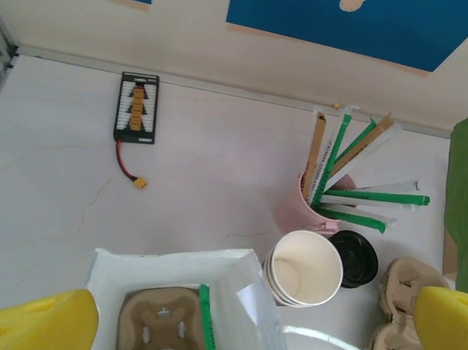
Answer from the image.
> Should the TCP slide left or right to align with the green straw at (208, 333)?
From what I can see, left.
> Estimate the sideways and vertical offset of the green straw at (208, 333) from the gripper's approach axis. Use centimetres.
Go 5.3cm left and 25.5cm down.
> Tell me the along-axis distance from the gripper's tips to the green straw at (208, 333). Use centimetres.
Approx. 19.9cm.
